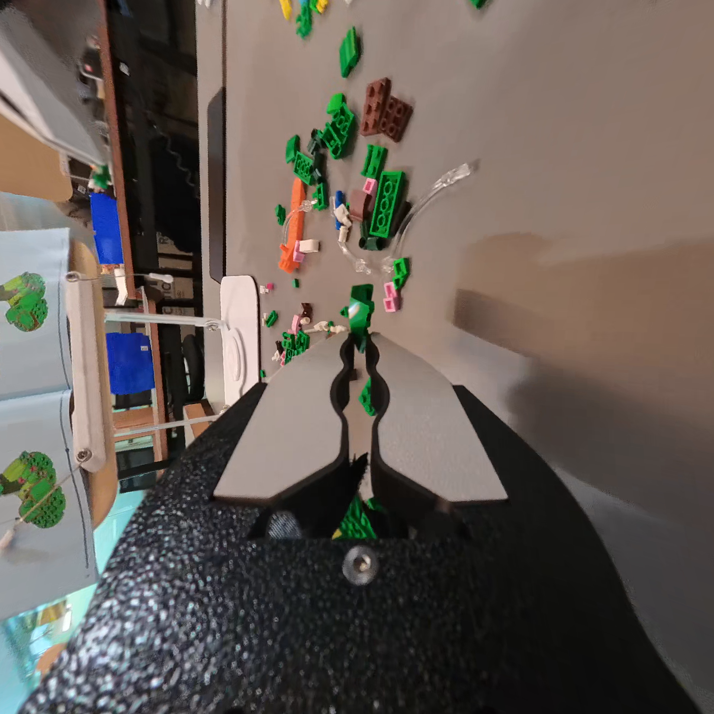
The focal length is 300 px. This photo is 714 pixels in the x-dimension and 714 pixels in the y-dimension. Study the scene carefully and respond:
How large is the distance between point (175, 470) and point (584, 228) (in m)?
0.14

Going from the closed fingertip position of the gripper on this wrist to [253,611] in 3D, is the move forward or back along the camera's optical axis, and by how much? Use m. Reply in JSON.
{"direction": "back", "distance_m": 0.100}

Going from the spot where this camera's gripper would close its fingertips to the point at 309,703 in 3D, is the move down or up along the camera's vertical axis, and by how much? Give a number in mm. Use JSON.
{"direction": "down", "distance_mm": 52}

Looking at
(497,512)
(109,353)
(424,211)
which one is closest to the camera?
(497,512)

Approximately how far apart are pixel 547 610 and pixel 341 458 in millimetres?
44

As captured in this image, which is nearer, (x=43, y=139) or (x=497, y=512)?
(x=497, y=512)

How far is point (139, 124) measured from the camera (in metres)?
1.23

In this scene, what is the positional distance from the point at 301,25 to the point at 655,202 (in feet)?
0.87

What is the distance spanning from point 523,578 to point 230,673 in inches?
1.76

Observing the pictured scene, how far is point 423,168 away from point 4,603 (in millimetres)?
456

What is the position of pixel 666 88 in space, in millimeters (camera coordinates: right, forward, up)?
(83, 80, 72)

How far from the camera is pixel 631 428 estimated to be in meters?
0.09

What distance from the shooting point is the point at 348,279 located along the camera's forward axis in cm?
20.2

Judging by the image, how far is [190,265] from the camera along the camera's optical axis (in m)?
3.66

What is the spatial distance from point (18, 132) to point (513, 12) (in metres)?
1.72

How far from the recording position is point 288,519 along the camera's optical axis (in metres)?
0.06

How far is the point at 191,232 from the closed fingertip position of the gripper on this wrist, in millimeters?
2123

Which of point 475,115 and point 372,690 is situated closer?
point 372,690

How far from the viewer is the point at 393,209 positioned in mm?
157

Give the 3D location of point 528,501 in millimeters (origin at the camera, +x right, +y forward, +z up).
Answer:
(36, 63, -30)

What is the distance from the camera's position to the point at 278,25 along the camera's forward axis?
9.87 inches

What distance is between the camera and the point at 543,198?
0.10m

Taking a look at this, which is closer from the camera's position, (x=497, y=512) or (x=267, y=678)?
(x=267, y=678)

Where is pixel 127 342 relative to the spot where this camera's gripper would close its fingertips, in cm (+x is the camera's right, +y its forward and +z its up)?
(-125.0, 148.6, 7.1)

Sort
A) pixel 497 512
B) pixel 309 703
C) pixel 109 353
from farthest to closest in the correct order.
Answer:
pixel 109 353 > pixel 497 512 > pixel 309 703

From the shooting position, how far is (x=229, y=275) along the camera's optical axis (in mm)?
427

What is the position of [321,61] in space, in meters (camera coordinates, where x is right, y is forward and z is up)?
(-0.025, 0.207, 0.204)
